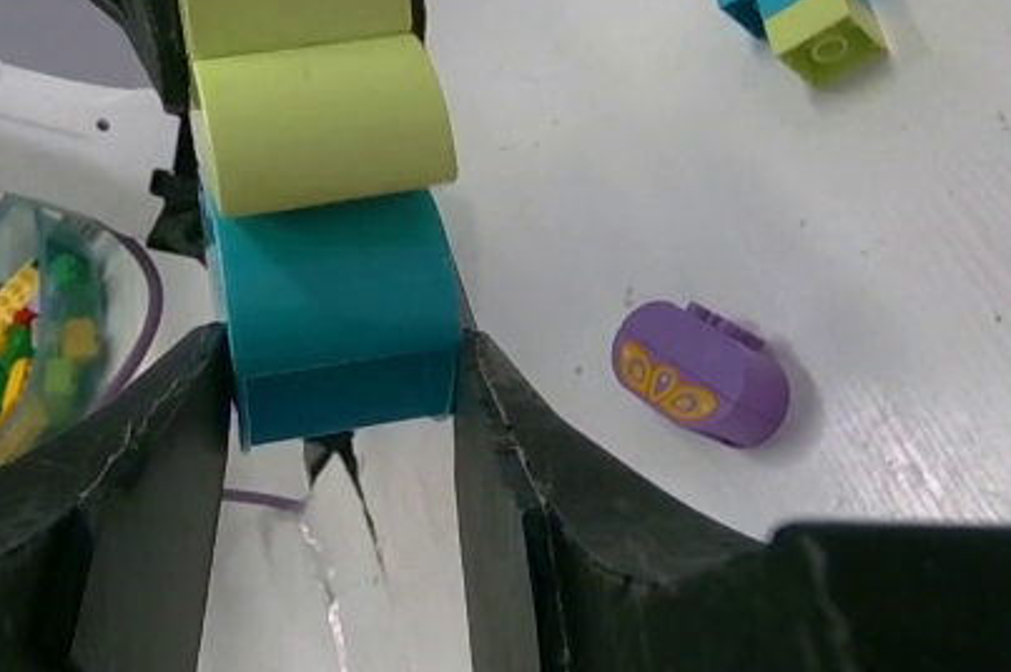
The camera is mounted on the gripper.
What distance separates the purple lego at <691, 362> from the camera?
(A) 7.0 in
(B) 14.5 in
(B) 14.5 in

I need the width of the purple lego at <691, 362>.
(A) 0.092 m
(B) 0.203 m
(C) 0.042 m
(C) 0.042 m

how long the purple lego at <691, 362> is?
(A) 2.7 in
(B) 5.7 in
(A) 2.7 in

